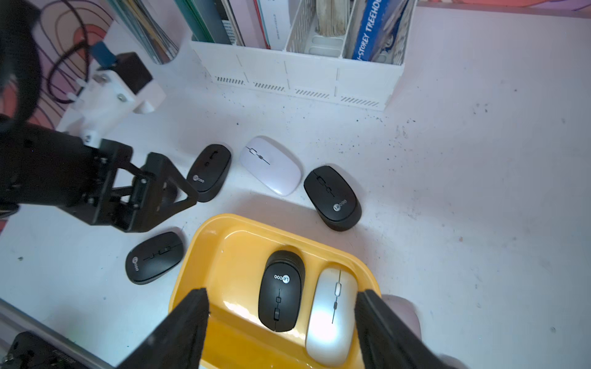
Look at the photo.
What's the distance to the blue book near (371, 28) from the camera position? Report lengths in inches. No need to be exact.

The distance between the lens and the blue book near (371, 28) is 11 inches.

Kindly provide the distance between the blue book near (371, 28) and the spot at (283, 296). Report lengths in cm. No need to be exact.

The vector from the blue book near (371, 28) to the spot at (283, 296) has a length of 35 centimeters.

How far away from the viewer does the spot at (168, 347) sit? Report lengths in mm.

The distance from the camera to the spot at (168, 347) is 69 millimeters.

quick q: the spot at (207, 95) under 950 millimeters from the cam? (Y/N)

Y

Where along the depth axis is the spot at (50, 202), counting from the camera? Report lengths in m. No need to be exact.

In this image, the depth of the spot at (50, 202) is roughly 0.16 meters.

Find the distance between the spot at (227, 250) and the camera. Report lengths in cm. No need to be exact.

Measured from the camera, the spot at (227, 250) is 33 centimeters away.

